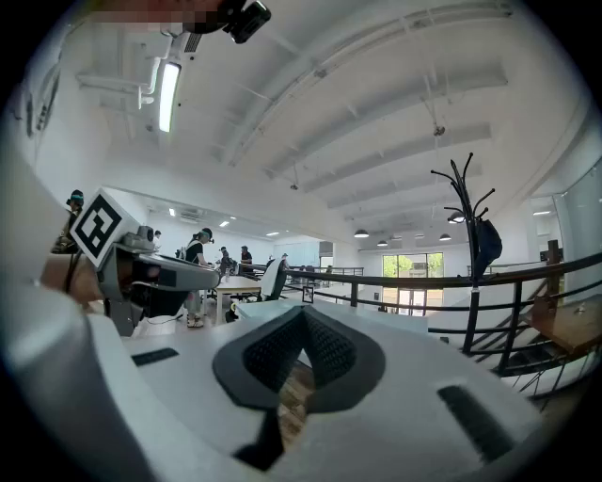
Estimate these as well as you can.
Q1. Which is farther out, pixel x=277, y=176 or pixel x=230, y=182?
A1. pixel x=277, y=176

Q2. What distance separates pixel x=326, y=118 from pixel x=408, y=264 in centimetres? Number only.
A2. 704

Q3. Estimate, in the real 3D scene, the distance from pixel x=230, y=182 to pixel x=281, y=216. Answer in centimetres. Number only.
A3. 183

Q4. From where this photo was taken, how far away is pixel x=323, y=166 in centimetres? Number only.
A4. 376

